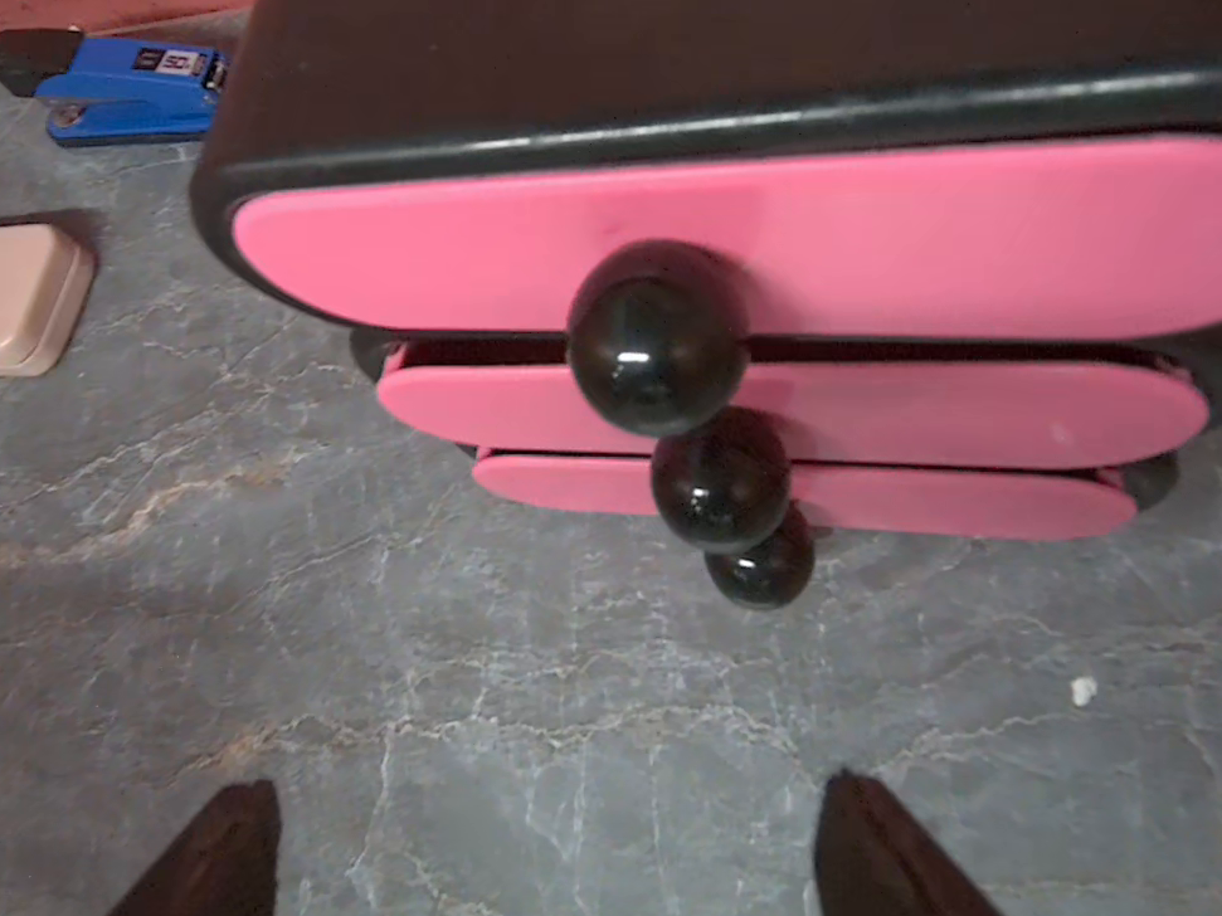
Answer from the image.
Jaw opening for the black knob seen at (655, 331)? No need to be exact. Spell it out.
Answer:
three centimetres
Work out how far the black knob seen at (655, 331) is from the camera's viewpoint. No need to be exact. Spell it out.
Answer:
thirteen centimetres
